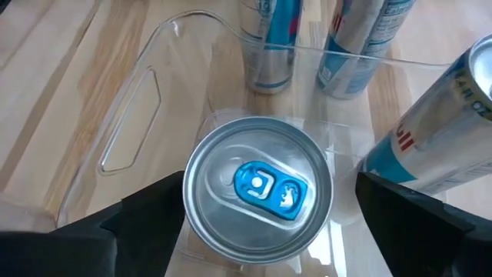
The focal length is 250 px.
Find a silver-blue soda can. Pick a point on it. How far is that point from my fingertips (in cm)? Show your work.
Where the fingertips would meet: at (274, 182), depth ~ 10.9 cm
Silver-blue soda can: at (367, 19), depth ~ 18.0 cm
Forward = object depth - fingertip depth = 18.0 - 10.9 = 7.1 cm
Right of the fingertips ~ 7.5 cm
Down from the fingertips ~ -10.5 cm
Distance = sqrt(forward**2 + right**2 + down**2) = sqrt(7.1**2 + 7.5**2 + (-10.5)**2) = 14.7 cm
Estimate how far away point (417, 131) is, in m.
0.135
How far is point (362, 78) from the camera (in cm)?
23.1
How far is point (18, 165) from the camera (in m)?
0.250
